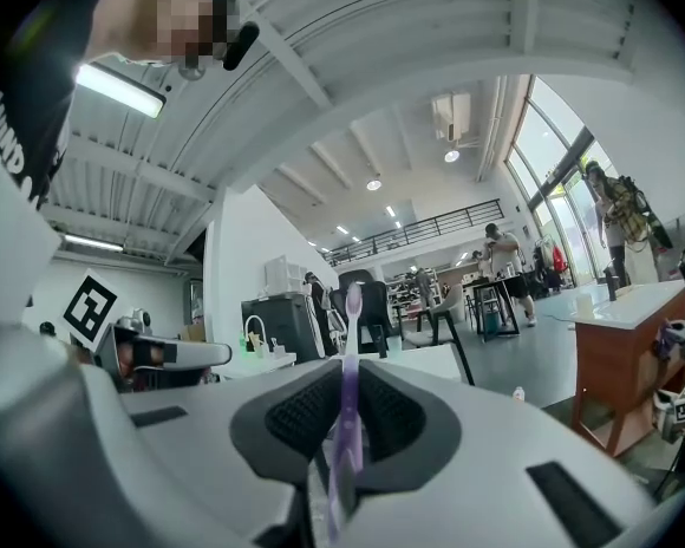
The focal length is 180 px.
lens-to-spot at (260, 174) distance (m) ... 1.74
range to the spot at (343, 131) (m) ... 4.52
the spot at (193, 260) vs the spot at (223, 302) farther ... spot at (193, 260)
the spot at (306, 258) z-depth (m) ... 4.44
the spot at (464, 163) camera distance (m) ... 5.04
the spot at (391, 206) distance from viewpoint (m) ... 6.43
